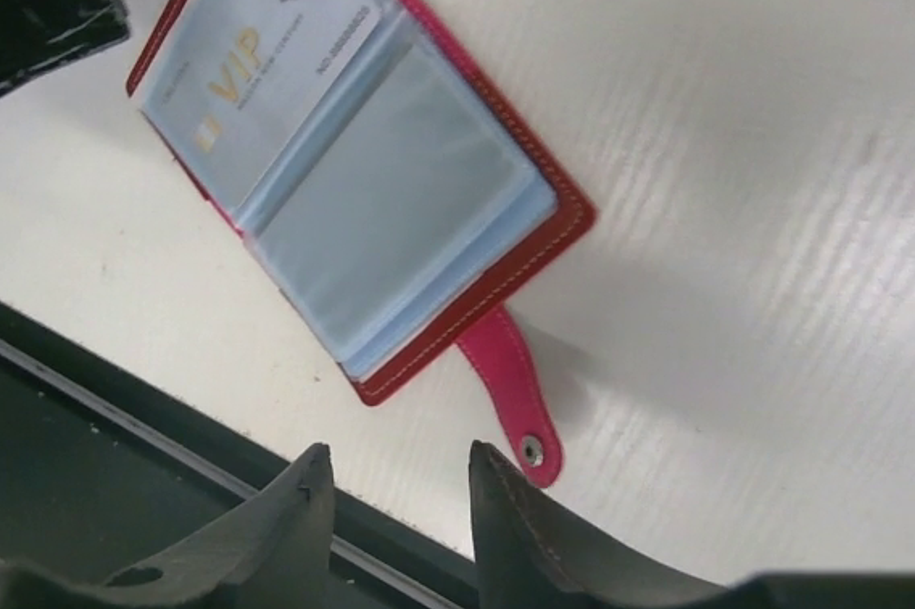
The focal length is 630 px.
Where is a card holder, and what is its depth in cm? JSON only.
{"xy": [376, 171], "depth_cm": 19.7}
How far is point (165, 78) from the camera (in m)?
0.224
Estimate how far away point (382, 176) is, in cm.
19.6
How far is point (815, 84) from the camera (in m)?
0.152
